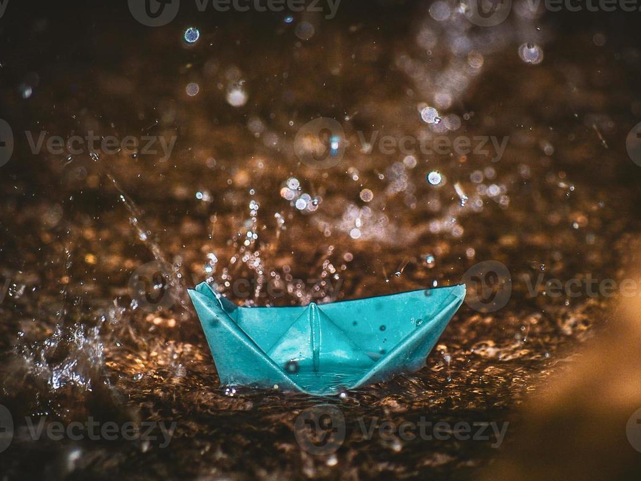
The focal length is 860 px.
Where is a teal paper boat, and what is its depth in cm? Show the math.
Position in the image: (323, 338)
Edges: (210, 346), (445, 327)
Size in the image = √((445 − 210)² + (346 − 327)²) = 236 px
True size ≈ 14.3 cm
Depth = focal length × true size ÷ size in the image = 860 × 14.3 ÷ 236 = 52.1 cm
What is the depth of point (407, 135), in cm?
66.0
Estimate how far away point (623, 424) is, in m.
0.531
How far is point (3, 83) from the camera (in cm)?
63.1
